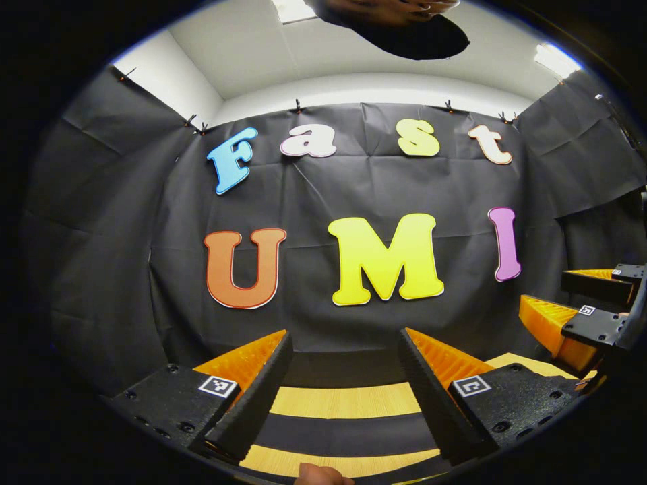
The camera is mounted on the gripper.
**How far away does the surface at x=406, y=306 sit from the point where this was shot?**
Close to 59.0 cm.

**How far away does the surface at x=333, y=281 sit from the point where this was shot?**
Close to 63.2 cm.

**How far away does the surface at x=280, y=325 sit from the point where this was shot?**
Close to 60.7 cm.

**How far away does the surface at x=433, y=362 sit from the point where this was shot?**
Close to 8.6 cm.

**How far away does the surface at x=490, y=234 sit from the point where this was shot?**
Close to 61.9 cm.

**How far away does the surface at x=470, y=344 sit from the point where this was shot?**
Close to 54.6 cm.

